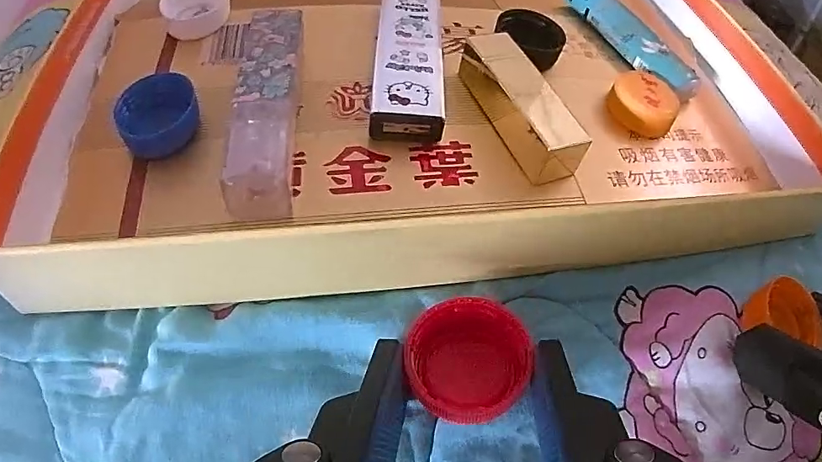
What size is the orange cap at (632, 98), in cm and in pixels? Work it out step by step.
Real size ≈ 2.9 cm
Edges: (610, 87), (674, 119)
Apparent size = √((674 - 610)² + (119 - 87)²) = 72 px
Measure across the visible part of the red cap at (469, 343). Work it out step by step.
Real size ≈ 3.1 cm
Edges: (469, 297), (469, 423)
Apparent size = 423 - 297 = 126 px
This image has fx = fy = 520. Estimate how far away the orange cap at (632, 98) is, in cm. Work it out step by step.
Depth = focal length × real size / apparent size = 520 × 2.9 / 72 = 20.9 cm
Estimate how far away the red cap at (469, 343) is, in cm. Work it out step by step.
Depth = focal length × real size / apparent size = 520 × 3.1 / 126 = 12.8 cm
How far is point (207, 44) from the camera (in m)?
0.182
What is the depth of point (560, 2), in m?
0.255
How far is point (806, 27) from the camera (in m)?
1.134
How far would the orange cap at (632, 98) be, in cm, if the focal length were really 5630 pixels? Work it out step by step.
Depth = focal length × real size / apparent size = 5630 × 2.9 / 72 = 226.8 cm
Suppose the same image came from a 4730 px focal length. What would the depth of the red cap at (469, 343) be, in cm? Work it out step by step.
Depth = focal length × real size / apparent size = 4730 × 3.1 / 126 = 116.4 cm
